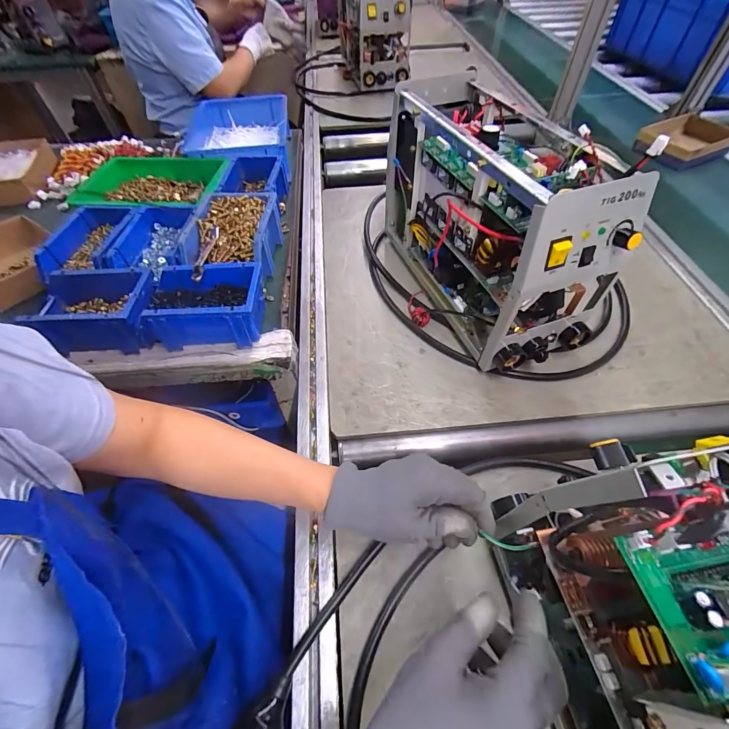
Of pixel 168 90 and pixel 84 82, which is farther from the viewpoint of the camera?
pixel 84 82

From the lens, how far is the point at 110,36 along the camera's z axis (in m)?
1.502

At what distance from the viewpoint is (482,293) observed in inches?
20.81

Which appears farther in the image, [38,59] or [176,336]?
[38,59]

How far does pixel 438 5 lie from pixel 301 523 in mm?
2556

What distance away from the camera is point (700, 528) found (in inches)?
7.18

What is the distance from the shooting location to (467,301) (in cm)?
53.1

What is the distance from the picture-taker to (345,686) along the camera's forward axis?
1.013 feet

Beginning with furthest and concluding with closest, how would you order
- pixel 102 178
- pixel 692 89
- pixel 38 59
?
pixel 38 59
pixel 692 89
pixel 102 178

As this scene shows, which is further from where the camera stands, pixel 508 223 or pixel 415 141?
pixel 415 141

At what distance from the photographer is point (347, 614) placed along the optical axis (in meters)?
0.340

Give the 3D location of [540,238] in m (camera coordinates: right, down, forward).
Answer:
(0.167, -0.120, 0.343)

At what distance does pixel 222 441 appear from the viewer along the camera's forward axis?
344 mm

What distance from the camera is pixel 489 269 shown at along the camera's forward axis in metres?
0.478

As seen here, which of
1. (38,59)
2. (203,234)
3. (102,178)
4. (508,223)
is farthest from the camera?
(38,59)

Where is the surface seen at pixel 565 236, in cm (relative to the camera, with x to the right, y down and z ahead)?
(19.5, -12.4, 35.0)

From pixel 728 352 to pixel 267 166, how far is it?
834mm

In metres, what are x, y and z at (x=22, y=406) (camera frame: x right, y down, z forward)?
(-0.228, 0.028, 0.241)

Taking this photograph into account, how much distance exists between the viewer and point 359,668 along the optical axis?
0.317 m

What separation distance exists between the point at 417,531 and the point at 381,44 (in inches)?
54.15

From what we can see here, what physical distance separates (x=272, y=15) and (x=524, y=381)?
1549 millimetres

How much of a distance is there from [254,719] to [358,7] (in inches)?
63.17

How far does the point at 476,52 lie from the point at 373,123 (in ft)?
2.487
